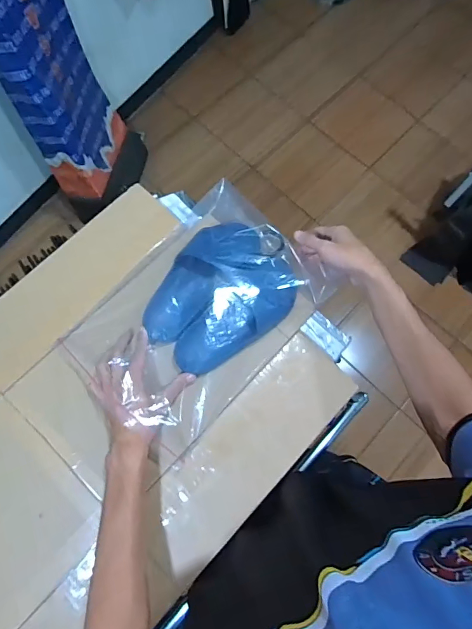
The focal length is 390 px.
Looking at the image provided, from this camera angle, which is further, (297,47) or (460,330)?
(297,47)

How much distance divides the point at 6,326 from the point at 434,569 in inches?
23.89

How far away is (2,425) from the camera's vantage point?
575 mm

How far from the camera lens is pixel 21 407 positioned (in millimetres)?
584

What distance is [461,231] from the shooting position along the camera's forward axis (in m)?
1.518

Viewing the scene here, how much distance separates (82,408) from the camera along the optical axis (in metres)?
0.585

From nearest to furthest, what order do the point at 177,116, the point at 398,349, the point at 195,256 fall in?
the point at 398,349 < the point at 195,256 < the point at 177,116

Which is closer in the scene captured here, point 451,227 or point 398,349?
point 398,349

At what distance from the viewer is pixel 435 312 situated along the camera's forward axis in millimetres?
1686

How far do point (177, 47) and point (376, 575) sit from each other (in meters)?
2.270

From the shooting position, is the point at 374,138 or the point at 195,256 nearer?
the point at 195,256

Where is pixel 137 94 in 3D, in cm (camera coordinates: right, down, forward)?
(-46.8, -105.3, 186.5)

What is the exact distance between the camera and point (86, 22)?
1.495m

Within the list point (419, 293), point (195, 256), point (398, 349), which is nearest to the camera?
point (398, 349)

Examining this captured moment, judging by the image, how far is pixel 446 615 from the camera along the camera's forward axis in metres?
0.218

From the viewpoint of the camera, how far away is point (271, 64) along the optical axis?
2.002m

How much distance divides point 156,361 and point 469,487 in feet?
1.399

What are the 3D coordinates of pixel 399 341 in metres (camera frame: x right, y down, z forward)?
(0.221, 0.036, 0.526)

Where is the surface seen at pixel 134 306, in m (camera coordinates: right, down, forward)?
(-0.162, -0.013, 0.625)

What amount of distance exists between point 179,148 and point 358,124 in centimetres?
82.4

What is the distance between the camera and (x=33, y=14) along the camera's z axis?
119.1 centimetres

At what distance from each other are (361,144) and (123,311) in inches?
63.29

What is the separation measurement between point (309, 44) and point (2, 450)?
2.428m
